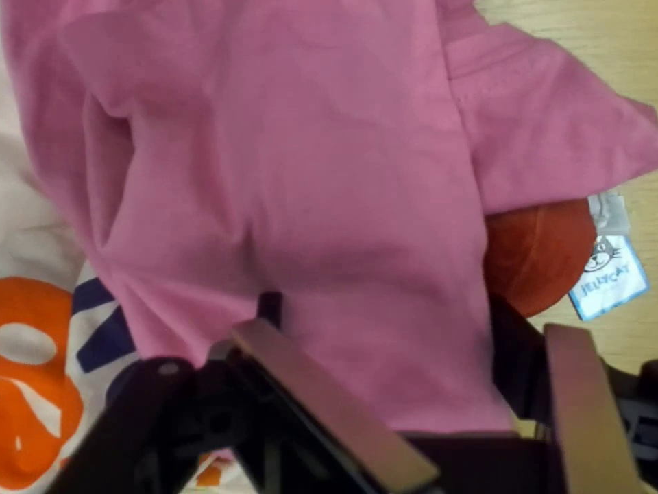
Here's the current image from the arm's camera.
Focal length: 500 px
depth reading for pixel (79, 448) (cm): 8.3
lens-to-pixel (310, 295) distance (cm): 14.8
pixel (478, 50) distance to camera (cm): 15.8
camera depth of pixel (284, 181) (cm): 15.0
